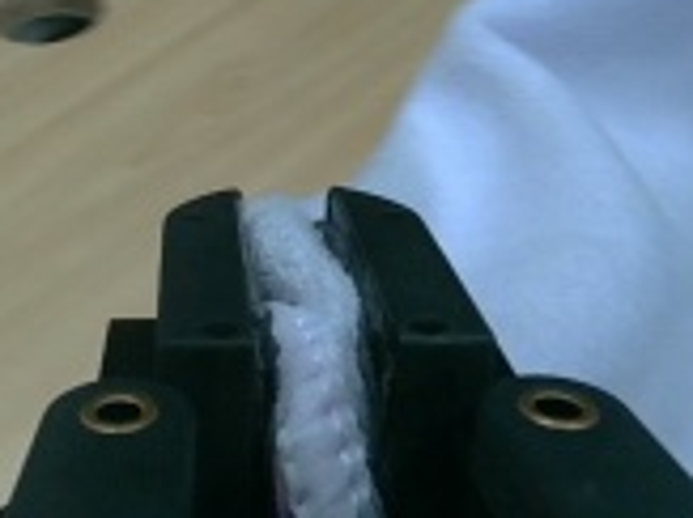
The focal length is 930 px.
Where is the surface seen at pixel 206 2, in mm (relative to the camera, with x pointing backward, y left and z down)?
(-401, 62, -112)

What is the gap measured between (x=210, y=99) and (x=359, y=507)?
285 mm

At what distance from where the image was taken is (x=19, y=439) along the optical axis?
246 mm

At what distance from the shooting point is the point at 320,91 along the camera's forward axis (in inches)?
14.29

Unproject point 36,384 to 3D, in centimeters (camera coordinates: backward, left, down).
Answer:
(-25.8, 9.1, 3.6)

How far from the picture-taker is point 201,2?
0.401 meters

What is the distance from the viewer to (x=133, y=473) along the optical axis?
0.067 meters

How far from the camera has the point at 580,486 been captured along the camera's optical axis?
0.069 meters

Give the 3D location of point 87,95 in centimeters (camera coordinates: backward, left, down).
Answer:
(-35.2, 10.2, -6.4)

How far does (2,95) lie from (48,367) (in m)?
0.137

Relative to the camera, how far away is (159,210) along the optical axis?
0.312 m

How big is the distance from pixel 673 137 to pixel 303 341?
8.54 inches

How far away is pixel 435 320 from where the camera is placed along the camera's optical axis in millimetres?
88

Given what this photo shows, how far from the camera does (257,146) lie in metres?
0.337

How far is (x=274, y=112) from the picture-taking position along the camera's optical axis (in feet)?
1.154

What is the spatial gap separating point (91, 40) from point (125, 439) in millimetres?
336
